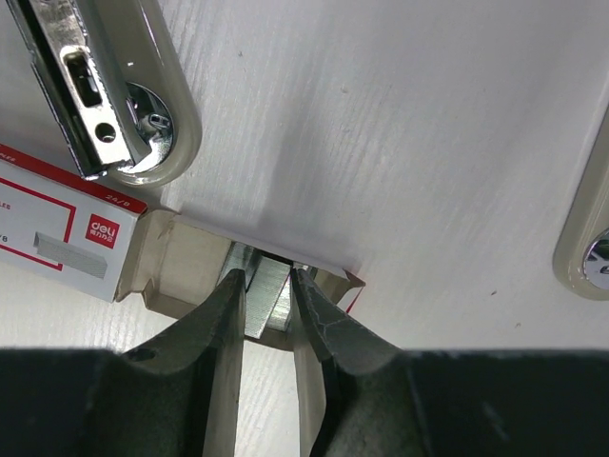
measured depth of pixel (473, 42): 13 cm.
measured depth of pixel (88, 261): 14 cm.
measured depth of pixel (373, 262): 16 cm.
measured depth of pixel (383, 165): 14 cm.
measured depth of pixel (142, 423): 4 cm.
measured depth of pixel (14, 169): 12 cm.
